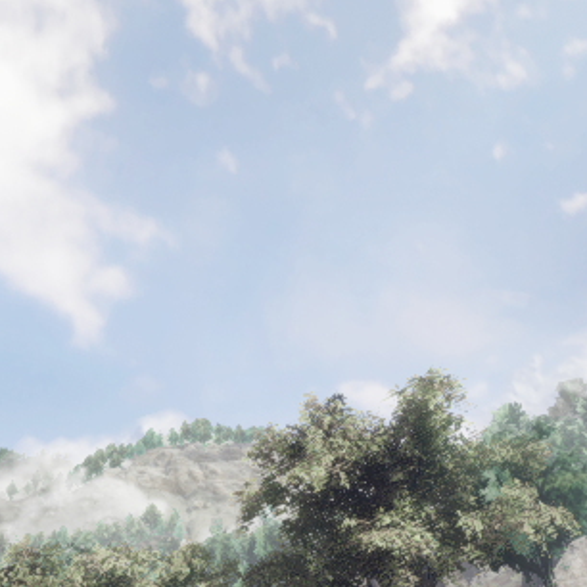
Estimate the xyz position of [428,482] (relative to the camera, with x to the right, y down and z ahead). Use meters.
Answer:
(5.09, 7.31, 23.99)

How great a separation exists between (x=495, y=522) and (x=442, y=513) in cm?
215

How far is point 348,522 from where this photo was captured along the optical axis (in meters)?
21.3

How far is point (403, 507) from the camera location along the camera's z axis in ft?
80.1

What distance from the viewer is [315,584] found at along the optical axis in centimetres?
2503

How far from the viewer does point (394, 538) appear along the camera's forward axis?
20.4 metres

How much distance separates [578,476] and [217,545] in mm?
41186

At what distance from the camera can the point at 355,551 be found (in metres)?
22.8

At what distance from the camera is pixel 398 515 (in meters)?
22.6

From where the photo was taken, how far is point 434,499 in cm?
2494

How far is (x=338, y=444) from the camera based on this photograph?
22.7 metres

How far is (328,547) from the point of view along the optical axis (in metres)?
22.3

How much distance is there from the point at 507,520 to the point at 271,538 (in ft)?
191

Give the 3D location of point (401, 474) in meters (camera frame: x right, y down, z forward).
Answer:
(4.18, 7.21, 24.61)

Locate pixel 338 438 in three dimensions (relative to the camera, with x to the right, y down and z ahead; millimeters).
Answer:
(1657, 5623, 23760)
